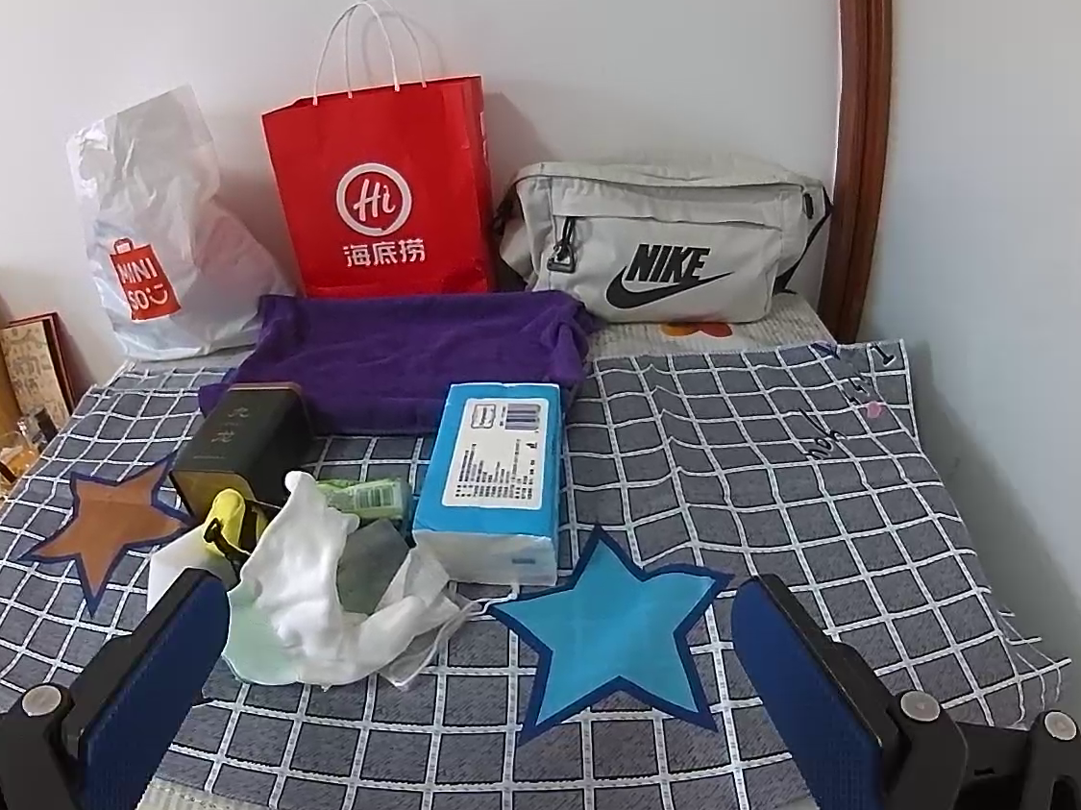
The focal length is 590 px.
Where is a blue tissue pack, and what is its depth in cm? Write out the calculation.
Position in the image: (487, 507)
Edges: (425, 479), (558, 485)
Apparent size = √((558 - 425)² + (485 - 479)²) = 133 px
Physical size ≈ 9.1 cm
Depth = focal length · physical size / apparent size = 590 · 9.1 / 133 = 40.4 cm
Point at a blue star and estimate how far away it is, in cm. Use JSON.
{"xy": [615, 629], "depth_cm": 34.7}
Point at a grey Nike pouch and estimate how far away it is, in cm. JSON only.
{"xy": [631, 238], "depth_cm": 61.4}
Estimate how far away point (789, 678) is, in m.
0.082
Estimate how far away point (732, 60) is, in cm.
61.1
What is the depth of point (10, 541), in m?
0.433
